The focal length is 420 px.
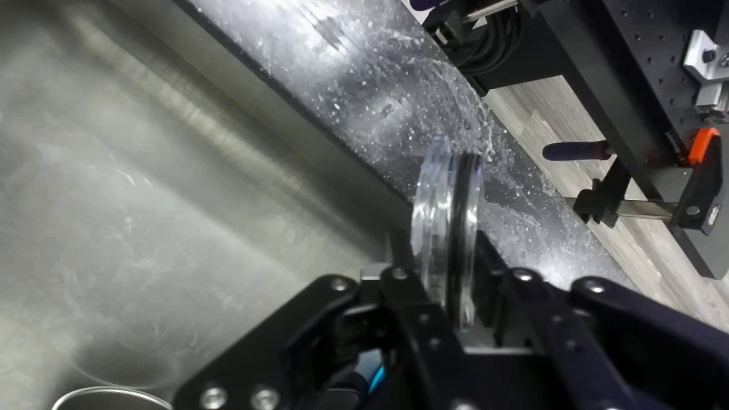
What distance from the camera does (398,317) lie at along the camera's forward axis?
0.100m

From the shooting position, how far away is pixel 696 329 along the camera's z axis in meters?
0.102

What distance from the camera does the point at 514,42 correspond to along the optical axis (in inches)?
15.02

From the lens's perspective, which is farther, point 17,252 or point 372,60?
point 17,252

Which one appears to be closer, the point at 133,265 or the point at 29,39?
the point at 29,39

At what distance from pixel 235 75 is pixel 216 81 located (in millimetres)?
56

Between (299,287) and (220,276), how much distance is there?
69 mm

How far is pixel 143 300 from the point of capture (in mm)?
316

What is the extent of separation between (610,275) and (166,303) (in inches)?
14.33

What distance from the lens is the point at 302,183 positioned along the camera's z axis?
34.5 cm

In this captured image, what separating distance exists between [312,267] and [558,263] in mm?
203

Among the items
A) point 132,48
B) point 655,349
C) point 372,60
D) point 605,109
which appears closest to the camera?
point 655,349

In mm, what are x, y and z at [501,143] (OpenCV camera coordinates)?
(93, -43, 283)

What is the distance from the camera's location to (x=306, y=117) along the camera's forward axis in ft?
0.732

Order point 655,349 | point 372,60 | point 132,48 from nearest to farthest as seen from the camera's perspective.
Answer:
point 655,349 < point 372,60 < point 132,48

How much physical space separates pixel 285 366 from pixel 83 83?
268 millimetres

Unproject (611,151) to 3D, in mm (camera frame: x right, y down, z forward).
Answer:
(275, -61, 466)

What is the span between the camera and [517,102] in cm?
145.7

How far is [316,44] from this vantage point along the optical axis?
0.217m

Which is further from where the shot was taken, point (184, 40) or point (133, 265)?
point (133, 265)

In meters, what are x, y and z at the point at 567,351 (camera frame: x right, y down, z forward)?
(0.042, 0.030, 0.087)

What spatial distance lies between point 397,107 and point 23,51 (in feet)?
0.740

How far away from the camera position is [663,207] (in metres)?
0.403
